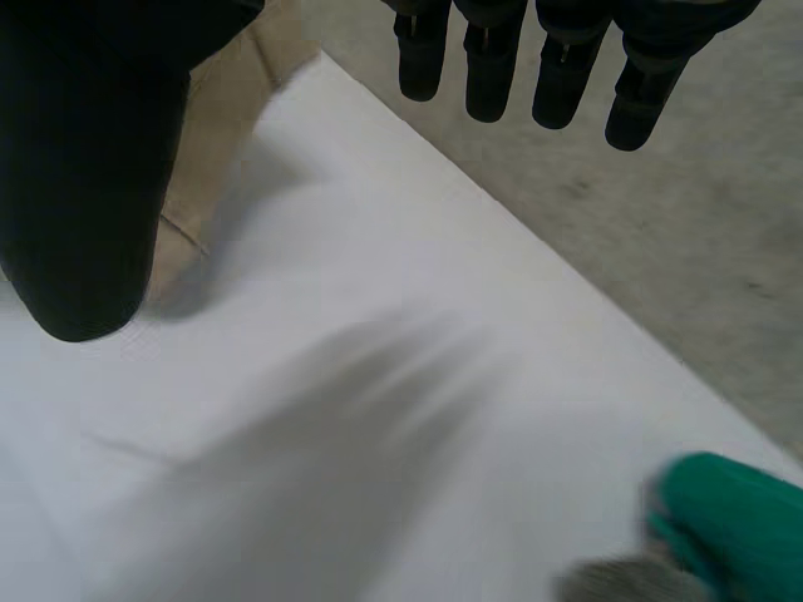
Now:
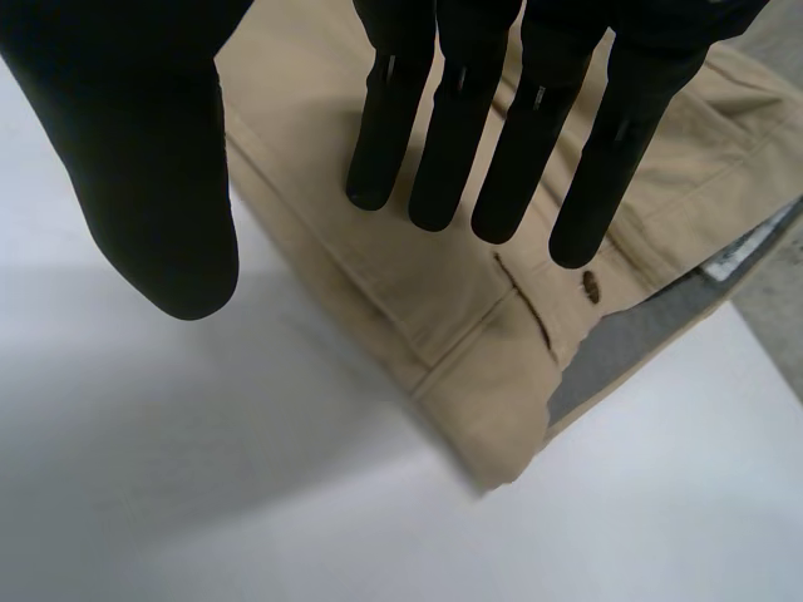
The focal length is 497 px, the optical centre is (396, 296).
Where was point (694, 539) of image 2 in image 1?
[510, 465]
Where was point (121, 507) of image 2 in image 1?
out of view
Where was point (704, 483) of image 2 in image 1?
[518, 416]
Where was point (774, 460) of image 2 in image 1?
[589, 369]
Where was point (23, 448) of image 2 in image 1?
out of view
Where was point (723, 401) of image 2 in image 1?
[537, 338]
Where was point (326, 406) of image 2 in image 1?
[143, 495]
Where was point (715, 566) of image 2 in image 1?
[531, 478]
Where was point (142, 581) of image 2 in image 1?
out of view
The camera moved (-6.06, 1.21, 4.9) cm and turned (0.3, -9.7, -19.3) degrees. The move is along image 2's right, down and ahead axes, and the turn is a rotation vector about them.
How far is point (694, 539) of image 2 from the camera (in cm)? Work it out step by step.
In image 1: (510, 465)
Lens distortion: small
Without the rotation = (510, 465) rotated by (-0.3, 9.7, 19.3) degrees = (534, 519)
Disparity in x = 534 - 694 = -160 px
Pixels from centre = 534 - 396 = 138 px
Depth = (focal length * move right - pixels from centre * move ahead) / disparity = (497 * (-6.06) - 138 * 4.9) / (-160) = (-3011.82 - 676.2) / (-160) = -3688.02 / (-160) = 23.1 cm
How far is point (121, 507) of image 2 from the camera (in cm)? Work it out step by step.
In image 1: out of view, so can't triangulate
Depth ~ 10.6 cm
